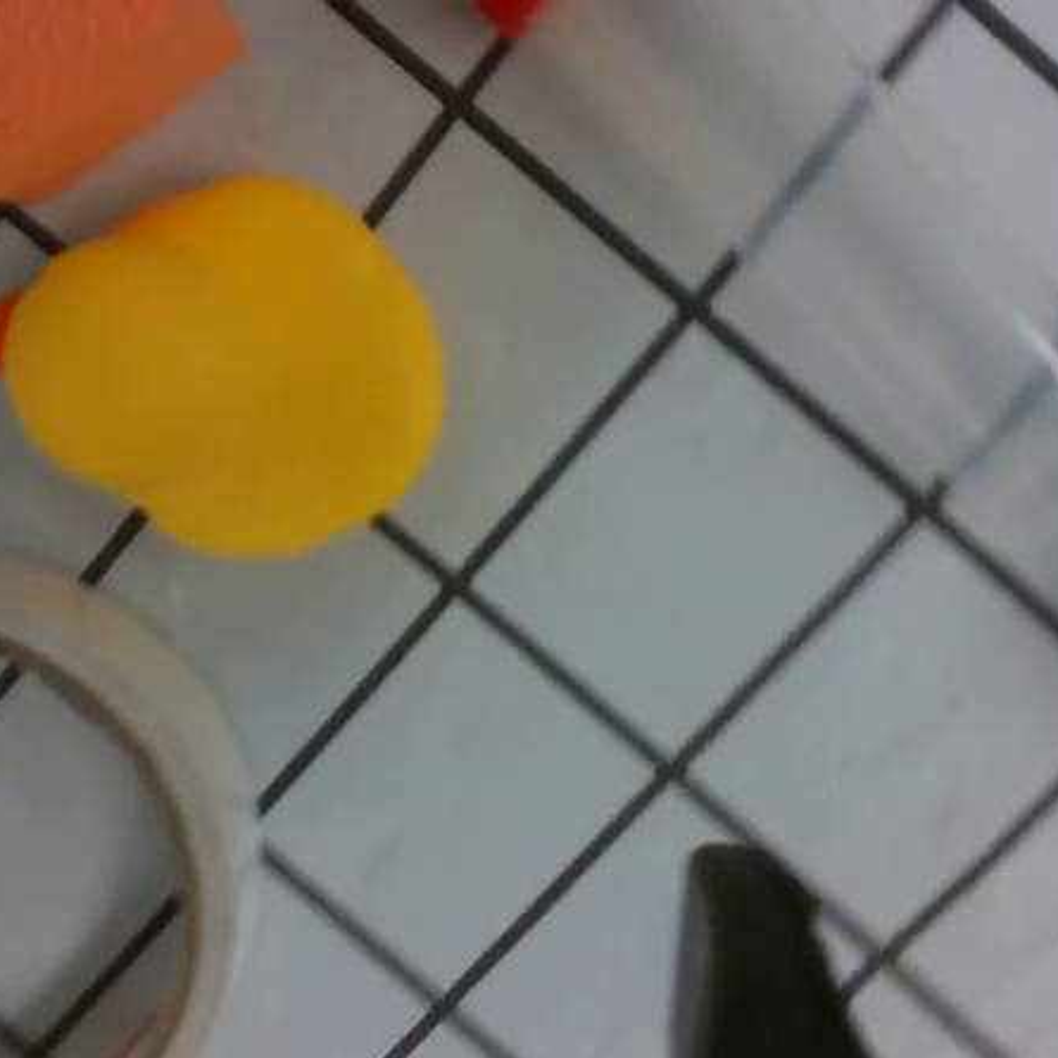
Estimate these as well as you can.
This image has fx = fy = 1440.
Q1. After a horizontal flip of the picture, would the yellow duck sit further to the left or right than the orange block seen at (5, 96)?
A1. left

Q2. So that the arms' paths don't cross, which object should the left-hand arm in the image handle, the yellow duck or the orange block seen at (5, 96)?
A2. the orange block

